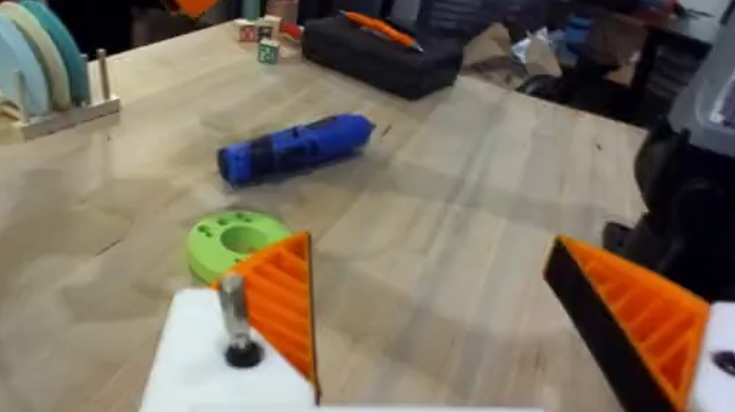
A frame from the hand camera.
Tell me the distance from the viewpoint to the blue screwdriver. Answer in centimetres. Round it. 55 cm.
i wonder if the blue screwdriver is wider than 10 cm No.
